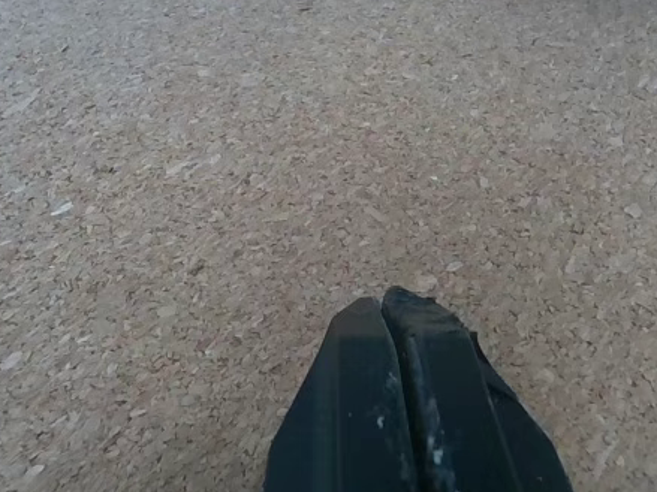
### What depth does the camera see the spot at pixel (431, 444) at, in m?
The camera is 0.060 m from the spot at pixel (431, 444).

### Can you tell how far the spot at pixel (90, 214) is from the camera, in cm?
The spot at pixel (90, 214) sits about 12.5 cm away.

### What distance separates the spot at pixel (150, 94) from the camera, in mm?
It's about 149 mm away.

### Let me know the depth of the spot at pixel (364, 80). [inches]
The spot at pixel (364, 80) sits about 5.9 in away.

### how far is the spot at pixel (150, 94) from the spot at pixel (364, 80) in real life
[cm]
5.4 cm or so.

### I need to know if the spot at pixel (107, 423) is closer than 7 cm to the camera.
no

